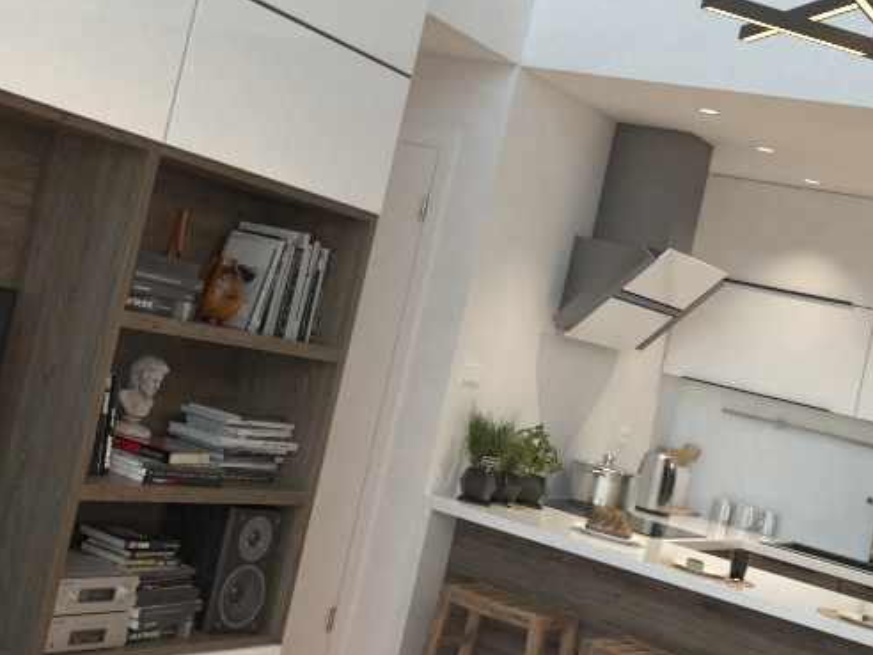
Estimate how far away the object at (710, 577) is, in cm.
512.0
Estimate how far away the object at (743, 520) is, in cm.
715.4
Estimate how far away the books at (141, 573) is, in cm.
396.1
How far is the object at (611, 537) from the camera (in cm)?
550.1
